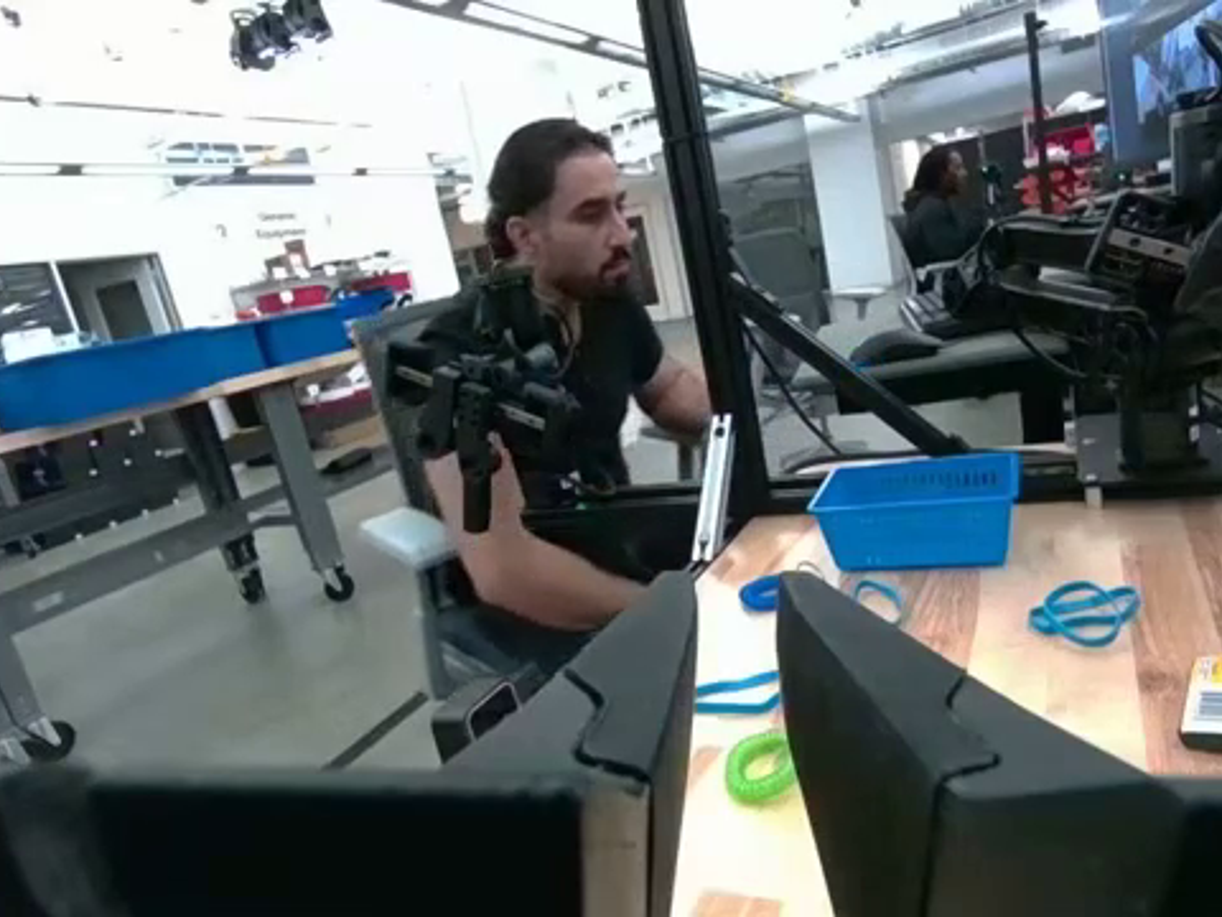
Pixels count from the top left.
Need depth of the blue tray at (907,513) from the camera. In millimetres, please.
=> 620mm.
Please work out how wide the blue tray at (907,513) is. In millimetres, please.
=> 137mm.
